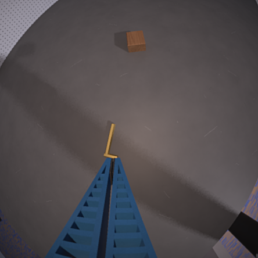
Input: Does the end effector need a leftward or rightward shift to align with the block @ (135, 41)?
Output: Right
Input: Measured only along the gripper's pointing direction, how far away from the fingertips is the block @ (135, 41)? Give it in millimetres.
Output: 190 millimetres
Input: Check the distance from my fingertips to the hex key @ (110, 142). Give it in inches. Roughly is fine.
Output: 5 inches
